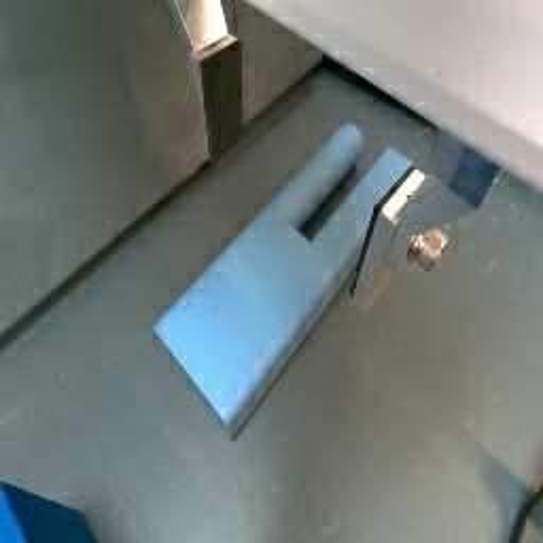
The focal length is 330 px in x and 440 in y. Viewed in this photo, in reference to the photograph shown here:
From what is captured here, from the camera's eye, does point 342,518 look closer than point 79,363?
Yes

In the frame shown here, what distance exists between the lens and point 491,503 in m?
0.129

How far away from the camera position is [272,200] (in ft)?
0.600

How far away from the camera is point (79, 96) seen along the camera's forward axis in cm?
17.8

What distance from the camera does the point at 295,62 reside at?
0.827ft

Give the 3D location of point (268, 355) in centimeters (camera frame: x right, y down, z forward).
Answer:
(0.1, 2.6, 14.0)

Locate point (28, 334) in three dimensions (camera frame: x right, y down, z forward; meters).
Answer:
(-0.124, 0.024, 0.172)

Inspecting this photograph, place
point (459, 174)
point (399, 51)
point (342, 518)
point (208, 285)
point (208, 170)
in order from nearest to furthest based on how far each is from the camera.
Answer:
point (399, 51) → point (459, 174) → point (342, 518) → point (208, 285) → point (208, 170)

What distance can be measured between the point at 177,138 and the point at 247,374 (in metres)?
0.126

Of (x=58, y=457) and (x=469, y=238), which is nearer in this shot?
(x=58, y=457)

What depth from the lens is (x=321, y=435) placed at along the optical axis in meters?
0.143

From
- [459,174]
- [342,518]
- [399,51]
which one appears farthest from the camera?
[342,518]

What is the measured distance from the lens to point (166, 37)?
0.201m

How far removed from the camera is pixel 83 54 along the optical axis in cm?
17.8

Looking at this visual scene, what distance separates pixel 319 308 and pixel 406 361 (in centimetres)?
4.5

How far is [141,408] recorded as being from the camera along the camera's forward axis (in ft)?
0.498

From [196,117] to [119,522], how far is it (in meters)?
0.170

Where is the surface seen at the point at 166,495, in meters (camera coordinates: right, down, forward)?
(-0.040, 0.068, 0.135)

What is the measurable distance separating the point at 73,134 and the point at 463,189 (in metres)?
0.183

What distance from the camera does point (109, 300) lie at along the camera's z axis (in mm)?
179

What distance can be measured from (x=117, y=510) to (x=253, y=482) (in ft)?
0.182

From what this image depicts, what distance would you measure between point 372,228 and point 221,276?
2.96 inches

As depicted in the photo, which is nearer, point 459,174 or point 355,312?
point 459,174
